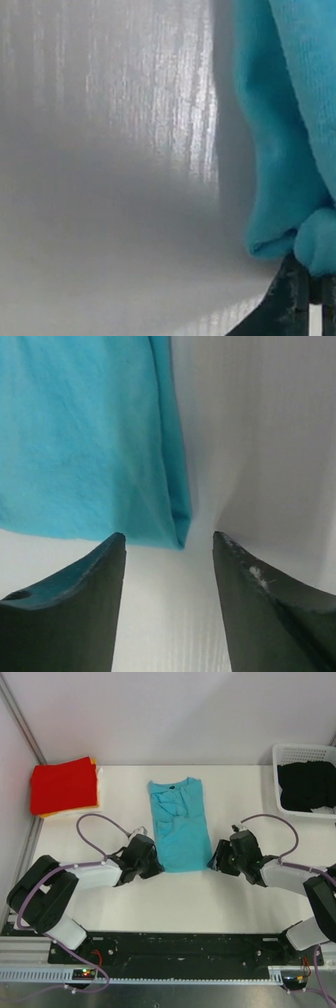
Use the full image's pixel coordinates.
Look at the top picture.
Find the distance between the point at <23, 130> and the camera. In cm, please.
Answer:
12.7 cm
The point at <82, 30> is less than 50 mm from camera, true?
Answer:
No
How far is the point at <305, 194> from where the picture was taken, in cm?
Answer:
13.5 cm
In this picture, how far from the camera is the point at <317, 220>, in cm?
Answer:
13.3 cm
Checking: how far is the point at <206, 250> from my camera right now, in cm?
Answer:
14.4 cm
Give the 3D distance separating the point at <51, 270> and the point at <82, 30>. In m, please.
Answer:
0.049 m
